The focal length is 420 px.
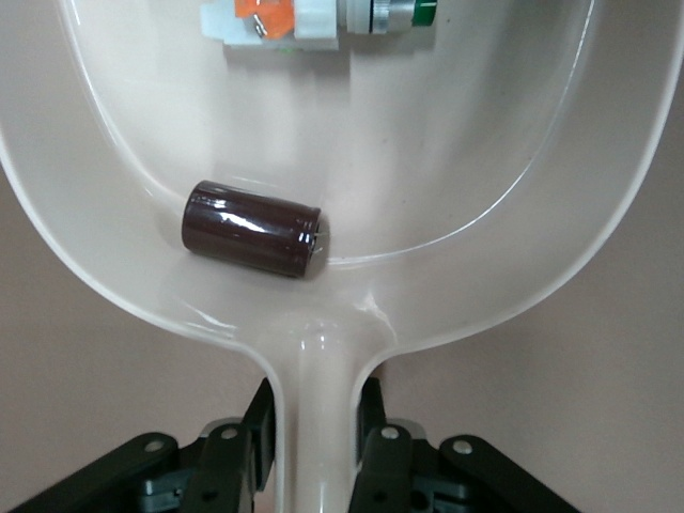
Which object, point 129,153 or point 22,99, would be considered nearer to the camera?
point 22,99

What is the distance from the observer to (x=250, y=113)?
0.593ft

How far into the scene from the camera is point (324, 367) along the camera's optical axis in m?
0.15

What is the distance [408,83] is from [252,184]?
0.08 metres

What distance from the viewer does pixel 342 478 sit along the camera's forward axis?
134 millimetres

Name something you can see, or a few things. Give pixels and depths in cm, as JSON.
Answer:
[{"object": "dustpan", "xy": [449, 160], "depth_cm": 18.0}, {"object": "component", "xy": [310, 16], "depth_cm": 15.4}, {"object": "block", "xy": [252, 228], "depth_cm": 17.1}]

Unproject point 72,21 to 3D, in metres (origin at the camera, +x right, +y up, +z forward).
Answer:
(-0.109, 0.095, 0.164)

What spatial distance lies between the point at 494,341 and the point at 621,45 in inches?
5.21

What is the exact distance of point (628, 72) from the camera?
0.14 metres

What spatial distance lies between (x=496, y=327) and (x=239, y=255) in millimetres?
126

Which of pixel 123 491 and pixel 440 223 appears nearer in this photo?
pixel 123 491

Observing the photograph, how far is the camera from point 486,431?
0.706ft

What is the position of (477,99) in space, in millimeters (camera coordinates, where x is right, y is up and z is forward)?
(56, 68, 174)

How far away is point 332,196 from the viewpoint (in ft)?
0.61

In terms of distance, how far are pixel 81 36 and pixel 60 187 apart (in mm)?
66

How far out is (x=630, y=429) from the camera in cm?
21.3

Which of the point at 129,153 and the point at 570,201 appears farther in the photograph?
the point at 129,153

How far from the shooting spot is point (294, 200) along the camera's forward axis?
0.19 m
